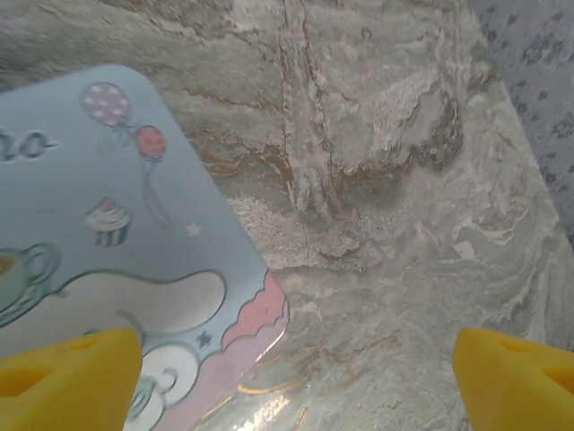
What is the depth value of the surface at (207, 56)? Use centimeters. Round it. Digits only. 24
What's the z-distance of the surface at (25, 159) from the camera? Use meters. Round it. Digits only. 0.11
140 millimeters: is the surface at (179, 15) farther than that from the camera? yes
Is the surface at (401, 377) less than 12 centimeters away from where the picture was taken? no
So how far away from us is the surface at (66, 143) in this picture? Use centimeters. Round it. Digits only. 12
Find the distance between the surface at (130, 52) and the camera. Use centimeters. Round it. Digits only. 21
